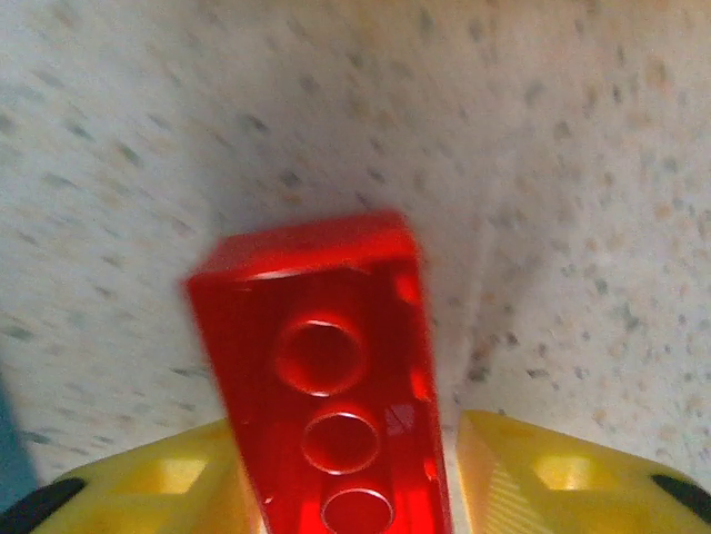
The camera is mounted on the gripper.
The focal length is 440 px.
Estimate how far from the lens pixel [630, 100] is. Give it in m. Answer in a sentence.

The camera is 0.07 metres from pixel [630, 100].

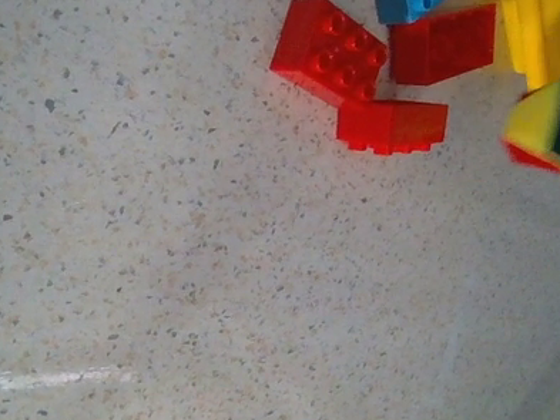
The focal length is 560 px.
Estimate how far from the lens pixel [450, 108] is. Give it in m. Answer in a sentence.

The camera is 0.35 metres from pixel [450, 108].

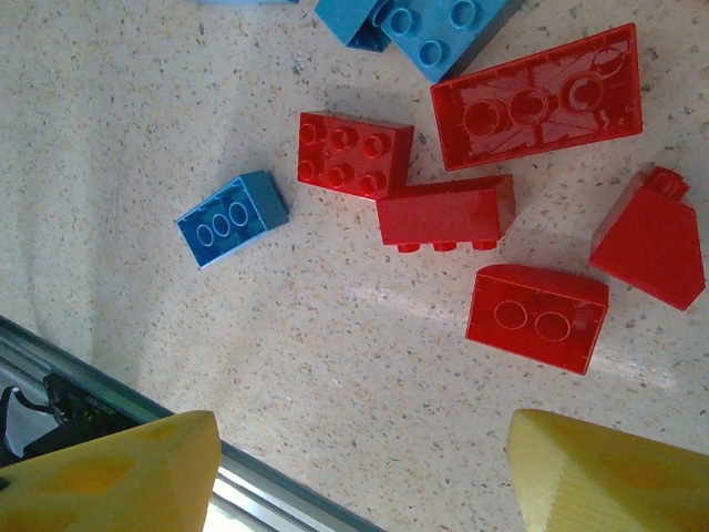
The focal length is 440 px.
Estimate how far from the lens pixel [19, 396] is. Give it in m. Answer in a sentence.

The camera is 0.48 metres from pixel [19, 396].

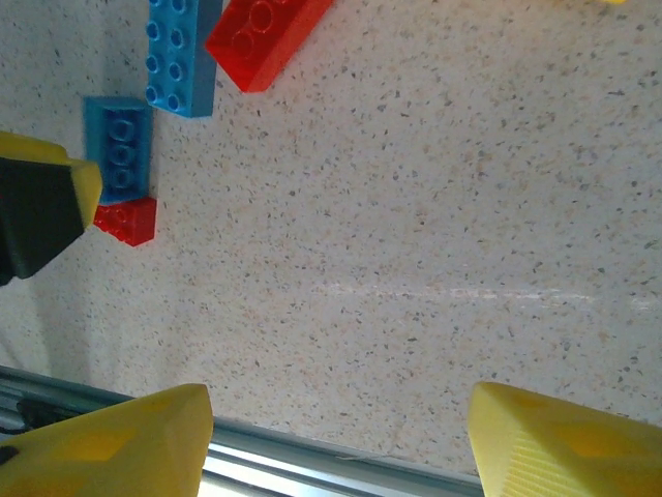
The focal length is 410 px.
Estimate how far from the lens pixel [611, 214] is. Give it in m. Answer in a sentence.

The camera is 0.17 metres from pixel [611, 214].

